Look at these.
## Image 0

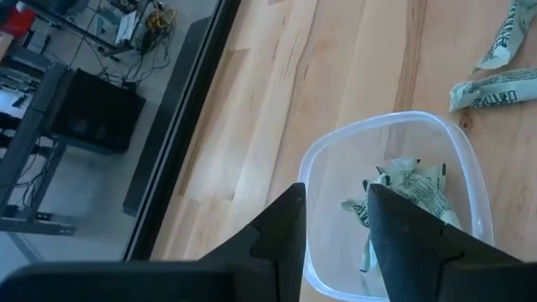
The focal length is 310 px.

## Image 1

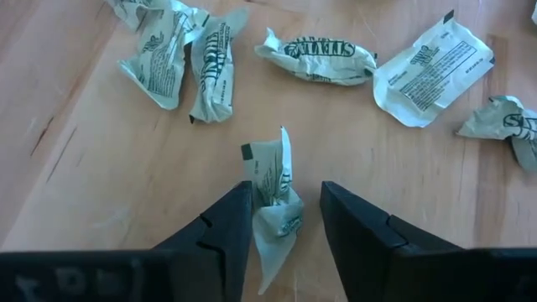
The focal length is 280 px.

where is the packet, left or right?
Right.
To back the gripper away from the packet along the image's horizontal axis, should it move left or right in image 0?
Left.
